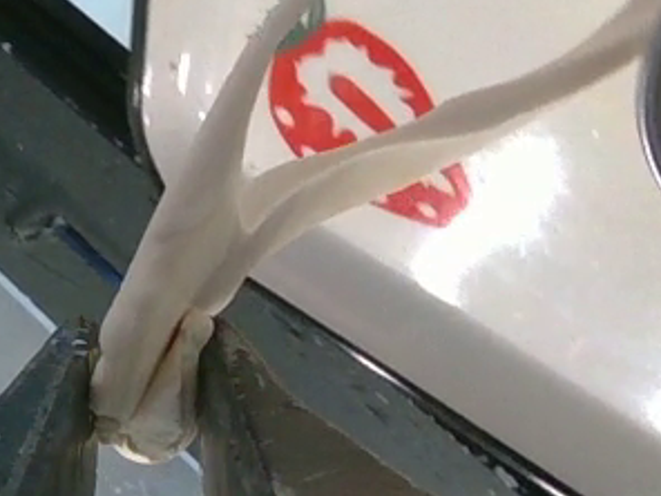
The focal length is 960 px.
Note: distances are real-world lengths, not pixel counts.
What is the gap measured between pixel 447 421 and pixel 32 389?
176 millimetres

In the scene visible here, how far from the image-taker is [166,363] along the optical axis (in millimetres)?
131

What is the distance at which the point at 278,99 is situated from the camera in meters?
0.243

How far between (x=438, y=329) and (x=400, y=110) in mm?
61

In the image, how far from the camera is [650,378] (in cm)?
22.7

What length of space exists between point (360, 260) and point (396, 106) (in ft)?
0.163

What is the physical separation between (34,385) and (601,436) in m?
0.171

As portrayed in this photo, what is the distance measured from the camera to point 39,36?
1.011 ft

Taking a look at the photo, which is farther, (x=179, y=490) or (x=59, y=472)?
(x=179, y=490)

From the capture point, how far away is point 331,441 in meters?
0.097

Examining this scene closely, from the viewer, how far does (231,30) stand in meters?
0.237

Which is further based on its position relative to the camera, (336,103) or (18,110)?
(18,110)

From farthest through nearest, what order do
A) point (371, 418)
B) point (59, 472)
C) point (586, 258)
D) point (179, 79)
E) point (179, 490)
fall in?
1. point (179, 490)
2. point (371, 418)
3. point (179, 79)
4. point (586, 258)
5. point (59, 472)

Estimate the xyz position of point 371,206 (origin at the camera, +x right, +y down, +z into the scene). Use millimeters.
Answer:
(9, -10, 245)

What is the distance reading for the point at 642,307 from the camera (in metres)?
0.218

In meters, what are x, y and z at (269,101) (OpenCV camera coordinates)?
(-0.016, -0.037, 0.244)

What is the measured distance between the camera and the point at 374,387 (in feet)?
0.950

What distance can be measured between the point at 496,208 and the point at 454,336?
42 millimetres

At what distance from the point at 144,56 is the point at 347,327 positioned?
8.9cm

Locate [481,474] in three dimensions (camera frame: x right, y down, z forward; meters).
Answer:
(0.040, 0.063, 0.283)

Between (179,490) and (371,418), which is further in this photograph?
(179,490)

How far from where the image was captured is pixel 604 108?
0.643ft

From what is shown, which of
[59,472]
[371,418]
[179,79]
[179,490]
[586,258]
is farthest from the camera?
[179,490]
